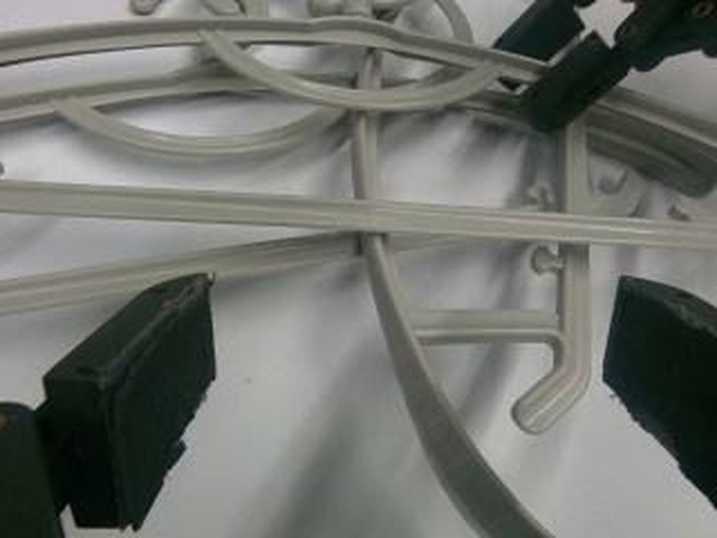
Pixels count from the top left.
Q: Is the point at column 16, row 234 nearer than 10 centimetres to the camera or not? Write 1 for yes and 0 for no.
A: 0
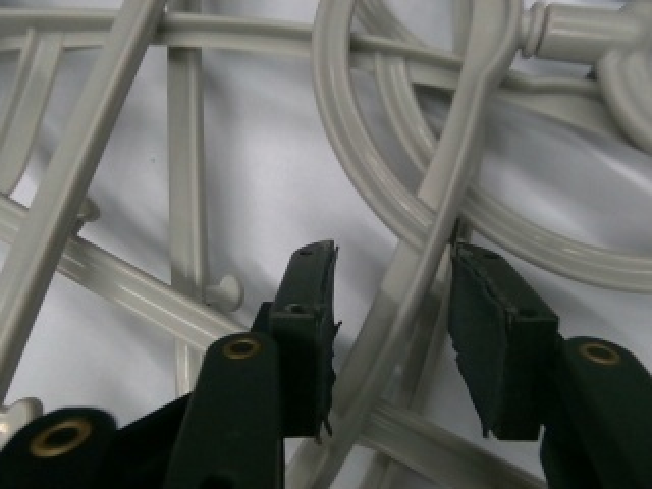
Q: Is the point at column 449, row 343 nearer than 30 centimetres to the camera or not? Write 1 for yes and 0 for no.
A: 1
